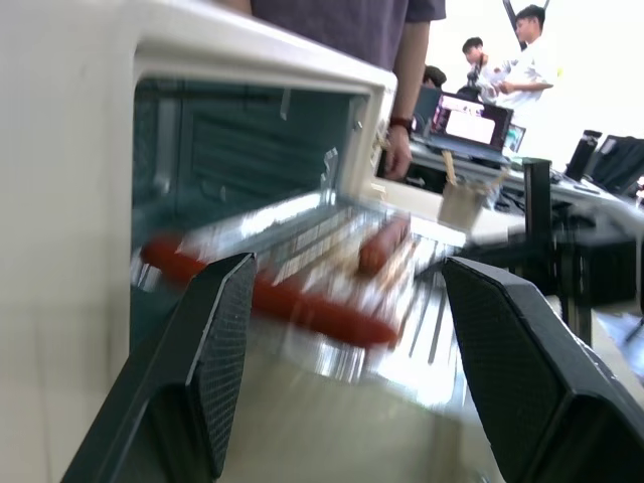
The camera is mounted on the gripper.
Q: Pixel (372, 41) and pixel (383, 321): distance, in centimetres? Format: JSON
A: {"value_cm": 81.0}
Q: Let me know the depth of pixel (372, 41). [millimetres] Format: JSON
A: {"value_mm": 822}
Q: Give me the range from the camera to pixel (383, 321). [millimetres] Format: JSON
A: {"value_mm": 154}
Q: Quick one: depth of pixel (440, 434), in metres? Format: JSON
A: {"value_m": 0.248}
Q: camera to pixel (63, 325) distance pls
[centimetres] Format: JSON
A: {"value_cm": 12.1}
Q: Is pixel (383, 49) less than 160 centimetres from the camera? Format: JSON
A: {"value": true}
